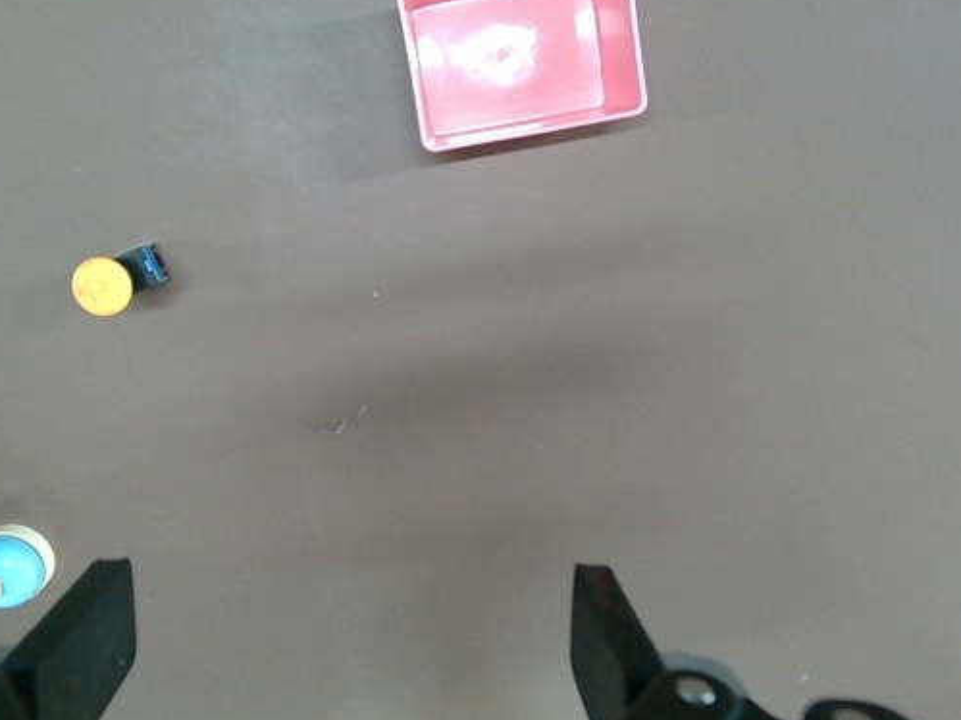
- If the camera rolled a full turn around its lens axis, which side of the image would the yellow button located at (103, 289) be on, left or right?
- left
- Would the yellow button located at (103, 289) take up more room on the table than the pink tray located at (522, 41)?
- no
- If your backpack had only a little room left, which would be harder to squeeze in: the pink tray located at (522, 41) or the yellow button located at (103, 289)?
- the pink tray
